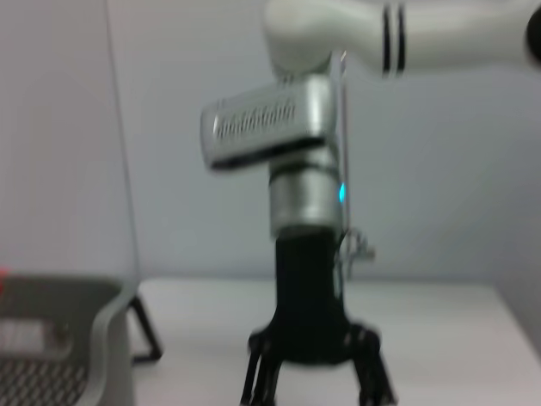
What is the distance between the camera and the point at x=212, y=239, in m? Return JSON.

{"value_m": 0.915}

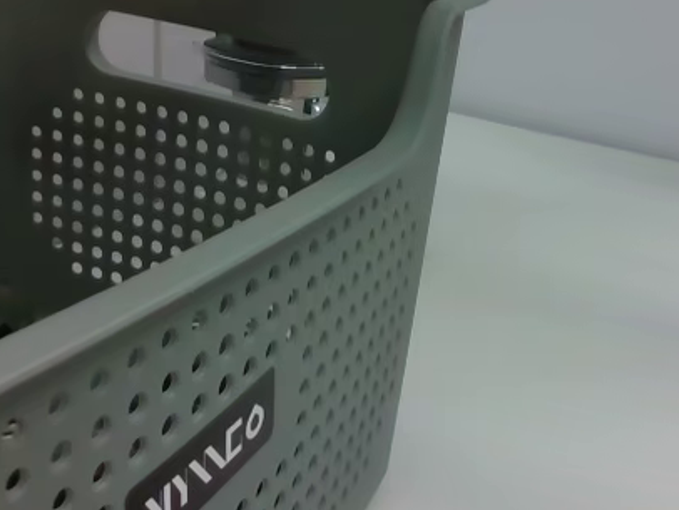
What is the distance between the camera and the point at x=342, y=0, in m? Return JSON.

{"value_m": 0.372}

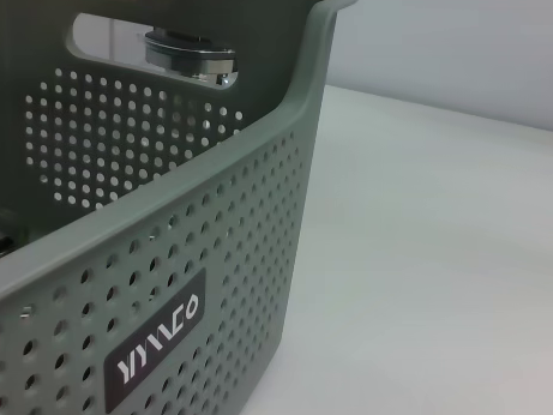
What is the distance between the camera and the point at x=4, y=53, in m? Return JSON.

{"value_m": 0.428}

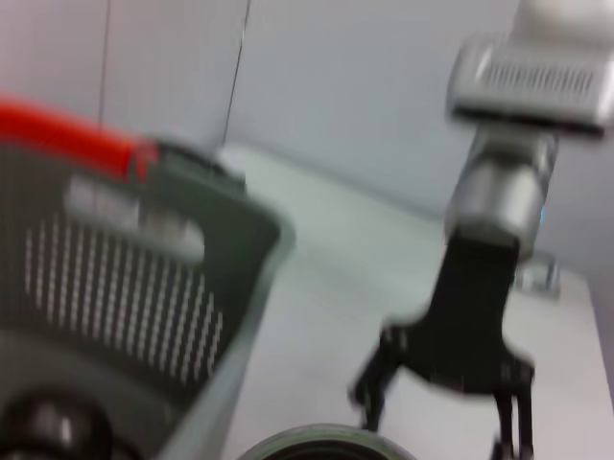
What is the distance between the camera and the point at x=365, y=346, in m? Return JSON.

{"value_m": 0.594}

